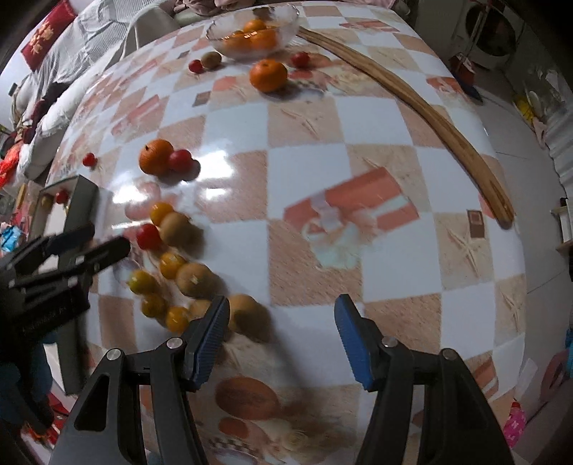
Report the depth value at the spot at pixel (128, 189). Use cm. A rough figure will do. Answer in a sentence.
Looking through the camera, the spot at pixel (128, 189) is about 19 cm away.

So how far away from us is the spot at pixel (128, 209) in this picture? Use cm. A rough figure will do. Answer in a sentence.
The z-distance from the camera to the spot at pixel (128, 209) is 19 cm.

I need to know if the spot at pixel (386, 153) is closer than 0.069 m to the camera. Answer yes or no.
no

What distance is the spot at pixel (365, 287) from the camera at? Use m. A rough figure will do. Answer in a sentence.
In this image, the depth of the spot at pixel (365, 287) is roughly 0.14 m.

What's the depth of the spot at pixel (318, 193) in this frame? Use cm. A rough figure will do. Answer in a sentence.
The spot at pixel (318, 193) is at a depth of 16 cm.

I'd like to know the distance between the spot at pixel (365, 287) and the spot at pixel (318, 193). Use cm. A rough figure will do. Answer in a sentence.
The vector from the spot at pixel (365, 287) to the spot at pixel (318, 193) has a length of 8 cm.

